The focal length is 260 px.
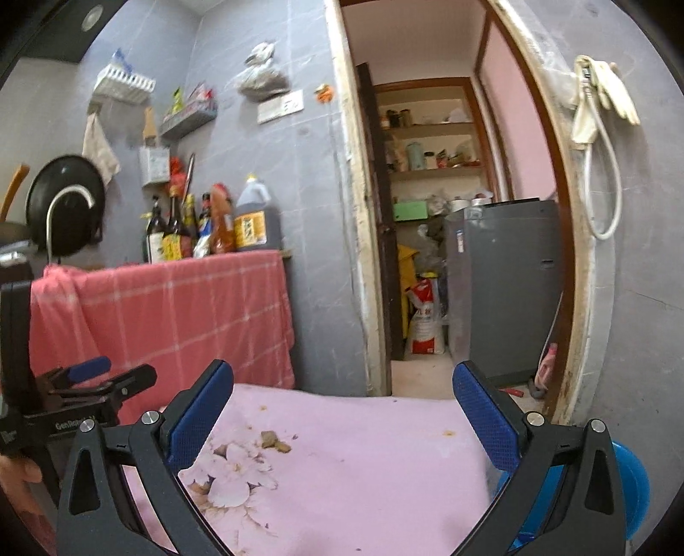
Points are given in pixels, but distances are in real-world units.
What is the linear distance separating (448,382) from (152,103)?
1.941 meters

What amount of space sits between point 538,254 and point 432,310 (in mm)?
794

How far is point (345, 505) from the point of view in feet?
0.579

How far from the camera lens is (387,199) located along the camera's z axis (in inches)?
60.33

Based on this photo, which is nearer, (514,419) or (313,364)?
(514,419)

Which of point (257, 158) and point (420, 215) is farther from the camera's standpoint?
point (420, 215)

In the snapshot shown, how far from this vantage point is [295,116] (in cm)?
72.3

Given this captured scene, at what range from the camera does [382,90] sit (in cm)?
169.4

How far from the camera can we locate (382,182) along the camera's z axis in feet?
4.952

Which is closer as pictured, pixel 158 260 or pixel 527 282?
pixel 158 260

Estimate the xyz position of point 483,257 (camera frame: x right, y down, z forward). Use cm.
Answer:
(59.3, -11.4, 96.1)

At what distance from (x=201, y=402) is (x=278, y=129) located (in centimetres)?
88.3

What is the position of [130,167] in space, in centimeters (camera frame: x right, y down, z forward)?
(-78.0, -44.2, 67.3)

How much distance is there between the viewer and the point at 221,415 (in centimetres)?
33.2

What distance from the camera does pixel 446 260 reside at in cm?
145.4

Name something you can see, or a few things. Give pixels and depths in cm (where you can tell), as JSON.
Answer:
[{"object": "pink checked cloth", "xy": [171, 312], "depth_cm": 37.5}, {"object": "worn brown-framed doorway", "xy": [568, 240]}, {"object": "slim grey wire shelf", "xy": [188, 120]}]

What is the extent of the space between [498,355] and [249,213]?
1149 mm

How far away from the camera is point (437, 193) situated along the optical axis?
6.015 ft
